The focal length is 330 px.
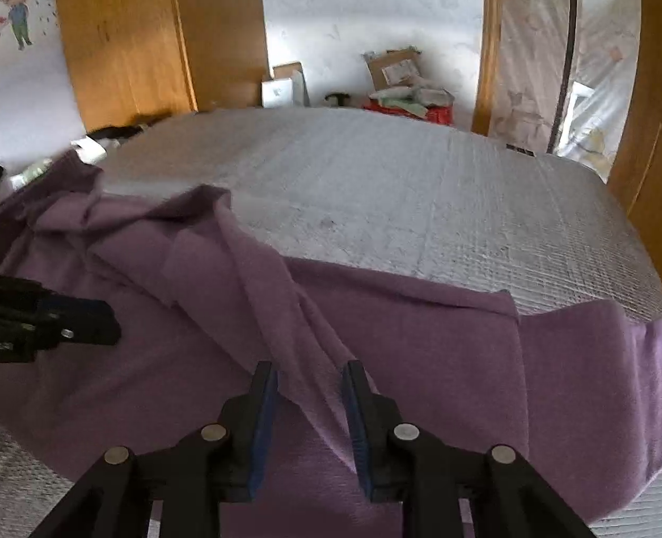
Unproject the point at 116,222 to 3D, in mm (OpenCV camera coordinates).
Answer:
(-169, -40, 216)

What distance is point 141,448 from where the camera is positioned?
0.126 meters

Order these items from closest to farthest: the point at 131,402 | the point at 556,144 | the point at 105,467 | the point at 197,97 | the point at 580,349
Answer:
1. the point at 105,467
2. the point at 131,402
3. the point at 580,349
4. the point at 197,97
5. the point at 556,144

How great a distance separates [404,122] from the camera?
0.472 metres

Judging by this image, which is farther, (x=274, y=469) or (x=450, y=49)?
(x=450, y=49)

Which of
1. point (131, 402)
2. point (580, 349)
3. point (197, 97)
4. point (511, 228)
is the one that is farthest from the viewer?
point (197, 97)

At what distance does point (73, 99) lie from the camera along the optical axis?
3.498 ft

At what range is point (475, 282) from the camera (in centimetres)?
21.8

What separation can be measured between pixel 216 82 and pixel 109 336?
3.897 feet

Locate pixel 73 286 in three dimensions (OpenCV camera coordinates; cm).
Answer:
(-21.6, 1.2, 21.1)

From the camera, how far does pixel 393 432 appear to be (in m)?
0.076

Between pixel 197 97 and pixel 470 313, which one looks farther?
pixel 197 97

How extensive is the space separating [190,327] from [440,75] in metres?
1.351

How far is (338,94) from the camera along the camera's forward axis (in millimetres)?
1292

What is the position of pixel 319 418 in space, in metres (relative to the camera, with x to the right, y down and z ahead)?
(-0.004, 0.063, 0.126)

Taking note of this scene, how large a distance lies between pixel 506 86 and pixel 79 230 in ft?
5.529

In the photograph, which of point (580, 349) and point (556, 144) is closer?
point (580, 349)

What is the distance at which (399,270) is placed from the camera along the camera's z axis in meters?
0.226

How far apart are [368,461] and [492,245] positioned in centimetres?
22.9

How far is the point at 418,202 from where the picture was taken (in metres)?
0.293

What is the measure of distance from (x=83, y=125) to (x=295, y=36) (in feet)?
3.756

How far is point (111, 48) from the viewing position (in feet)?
2.743

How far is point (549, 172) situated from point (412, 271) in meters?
0.328
